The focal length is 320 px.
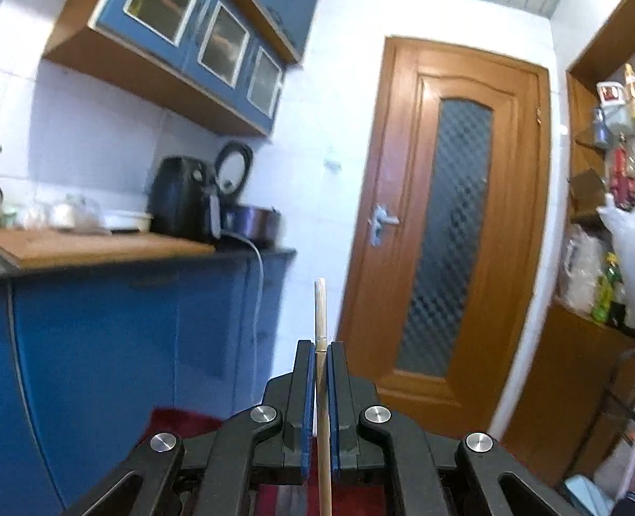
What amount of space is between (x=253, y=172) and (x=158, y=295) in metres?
0.996

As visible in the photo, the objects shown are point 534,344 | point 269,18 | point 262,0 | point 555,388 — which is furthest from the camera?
point 534,344

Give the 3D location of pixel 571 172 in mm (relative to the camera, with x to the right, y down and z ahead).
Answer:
(1072, -370, 1027)

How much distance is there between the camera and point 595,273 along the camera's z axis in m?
0.864

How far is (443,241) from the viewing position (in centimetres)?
132.8

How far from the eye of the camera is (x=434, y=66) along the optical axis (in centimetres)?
128.2

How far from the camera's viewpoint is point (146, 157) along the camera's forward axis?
113.6 cm

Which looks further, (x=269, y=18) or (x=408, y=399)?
(x=408, y=399)

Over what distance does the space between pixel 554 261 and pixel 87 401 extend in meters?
1.668

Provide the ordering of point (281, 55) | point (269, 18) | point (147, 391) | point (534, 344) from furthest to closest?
point (281, 55)
point (534, 344)
point (269, 18)
point (147, 391)

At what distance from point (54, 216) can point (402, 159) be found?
1.313m

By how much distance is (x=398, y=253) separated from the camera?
137.2 centimetres

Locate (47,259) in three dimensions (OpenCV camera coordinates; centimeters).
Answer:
(-43.6, -0.1, 39.0)

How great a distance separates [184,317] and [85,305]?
13.49 inches

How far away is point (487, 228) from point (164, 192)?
1294mm

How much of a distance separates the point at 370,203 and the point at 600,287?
1015 millimetres

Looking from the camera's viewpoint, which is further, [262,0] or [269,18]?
[269,18]

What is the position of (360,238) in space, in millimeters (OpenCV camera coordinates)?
(188, -84, 1415)

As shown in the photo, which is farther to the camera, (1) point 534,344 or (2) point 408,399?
(2) point 408,399

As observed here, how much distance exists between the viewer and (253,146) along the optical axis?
5.087 ft

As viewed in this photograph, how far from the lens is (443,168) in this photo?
1.310 m

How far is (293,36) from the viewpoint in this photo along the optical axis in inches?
50.96

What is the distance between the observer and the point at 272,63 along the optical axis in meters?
1.332
